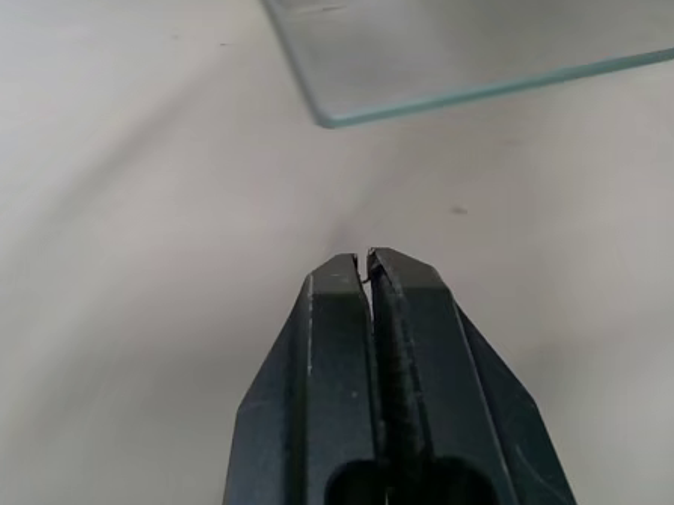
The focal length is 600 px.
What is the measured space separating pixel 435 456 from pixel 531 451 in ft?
0.04

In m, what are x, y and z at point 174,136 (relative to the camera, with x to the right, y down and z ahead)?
(-0.034, -0.025, 0.125)

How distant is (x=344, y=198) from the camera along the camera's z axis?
117 mm

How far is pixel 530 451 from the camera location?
0.06m

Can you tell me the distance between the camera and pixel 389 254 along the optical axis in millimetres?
90

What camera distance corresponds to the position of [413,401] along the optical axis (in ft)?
0.21

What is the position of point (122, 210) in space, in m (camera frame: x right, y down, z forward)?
(-0.042, -0.008, 0.117)

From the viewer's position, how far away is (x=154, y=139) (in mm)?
125

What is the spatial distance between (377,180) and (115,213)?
0.171 ft

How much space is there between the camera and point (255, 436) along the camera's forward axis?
62mm

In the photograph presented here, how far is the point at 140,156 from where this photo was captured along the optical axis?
4.84 inches

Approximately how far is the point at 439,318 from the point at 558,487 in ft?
0.07

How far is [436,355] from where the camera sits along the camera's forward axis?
0.07 m

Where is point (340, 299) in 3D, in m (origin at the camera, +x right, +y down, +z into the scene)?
(0.000, 0.006, 0.076)

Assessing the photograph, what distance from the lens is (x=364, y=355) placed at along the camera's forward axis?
0.224 feet

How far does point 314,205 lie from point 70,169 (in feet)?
0.17
